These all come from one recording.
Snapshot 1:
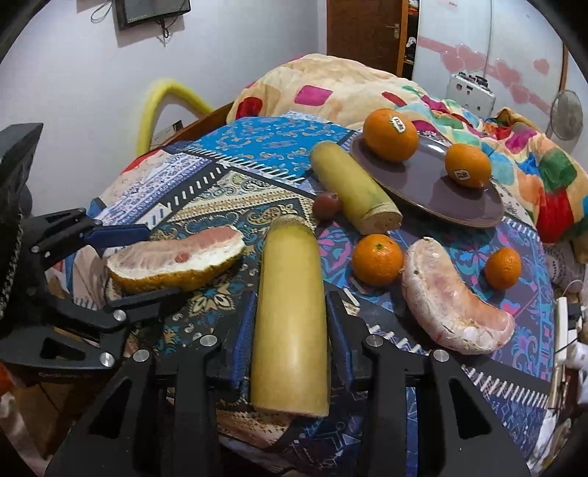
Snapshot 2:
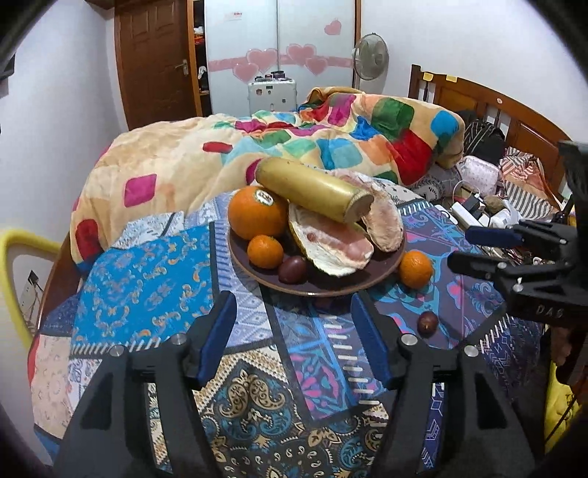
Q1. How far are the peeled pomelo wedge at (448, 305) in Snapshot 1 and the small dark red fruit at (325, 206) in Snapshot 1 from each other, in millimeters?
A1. 111mm

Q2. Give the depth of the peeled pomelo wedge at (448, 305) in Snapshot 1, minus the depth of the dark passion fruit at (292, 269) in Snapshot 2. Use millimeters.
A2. -83mm

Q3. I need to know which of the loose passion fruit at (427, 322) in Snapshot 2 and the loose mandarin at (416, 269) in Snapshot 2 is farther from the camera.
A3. the loose mandarin

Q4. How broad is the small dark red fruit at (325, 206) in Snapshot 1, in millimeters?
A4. 24mm

